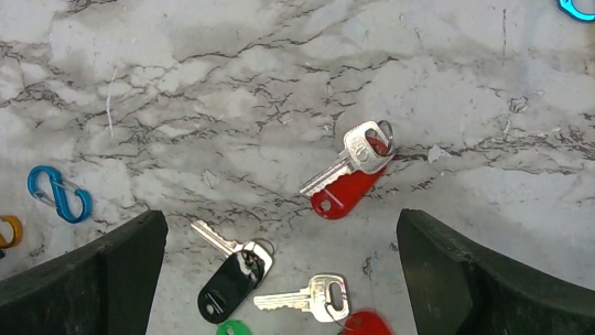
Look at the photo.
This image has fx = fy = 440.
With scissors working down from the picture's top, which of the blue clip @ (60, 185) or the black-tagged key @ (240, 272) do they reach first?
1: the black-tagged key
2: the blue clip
2
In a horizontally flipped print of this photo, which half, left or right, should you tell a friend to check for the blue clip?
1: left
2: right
2
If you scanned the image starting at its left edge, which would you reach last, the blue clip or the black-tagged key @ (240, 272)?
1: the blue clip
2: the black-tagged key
2
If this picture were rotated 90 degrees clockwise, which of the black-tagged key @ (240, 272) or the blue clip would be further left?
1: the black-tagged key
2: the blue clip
1
